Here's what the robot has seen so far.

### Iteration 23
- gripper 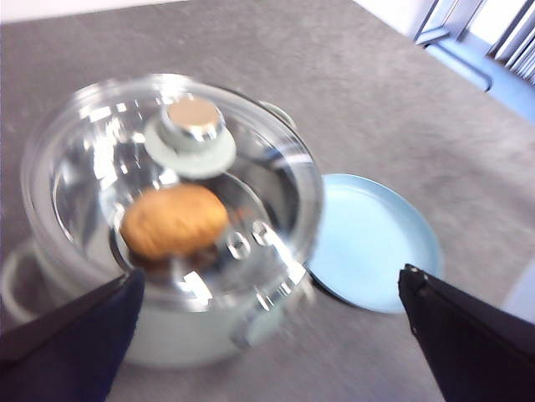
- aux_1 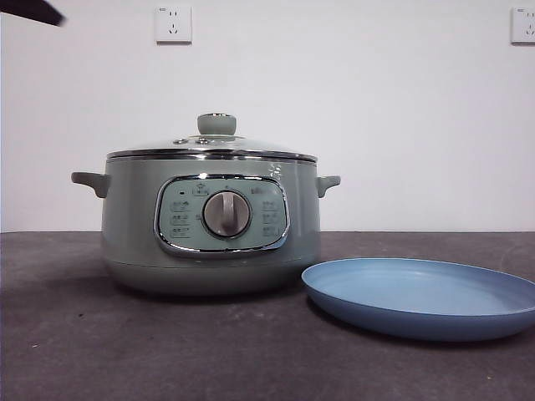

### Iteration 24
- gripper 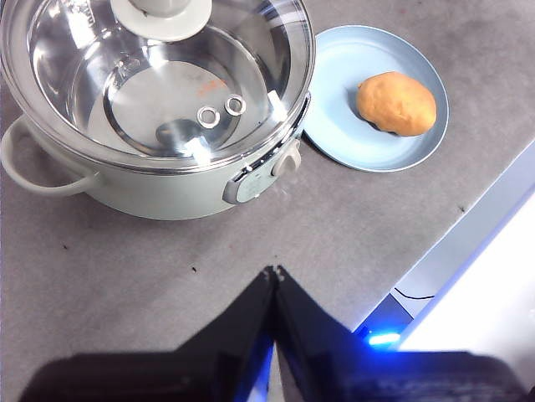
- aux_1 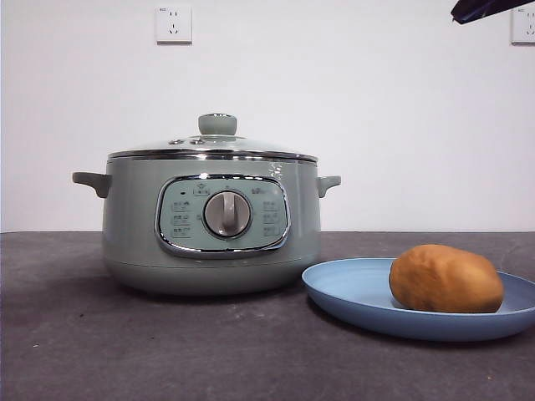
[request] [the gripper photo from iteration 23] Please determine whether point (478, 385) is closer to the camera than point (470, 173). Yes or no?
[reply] yes
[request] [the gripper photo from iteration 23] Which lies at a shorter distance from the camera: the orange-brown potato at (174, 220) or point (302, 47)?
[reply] the orange-brown potato at (174, 220)
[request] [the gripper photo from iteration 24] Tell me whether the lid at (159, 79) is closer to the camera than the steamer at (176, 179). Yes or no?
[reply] no
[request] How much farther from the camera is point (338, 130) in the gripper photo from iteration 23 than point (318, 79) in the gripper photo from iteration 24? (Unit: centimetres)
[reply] 16.9 centimetres
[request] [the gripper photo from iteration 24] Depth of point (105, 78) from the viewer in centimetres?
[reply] about 36.6 centimetres
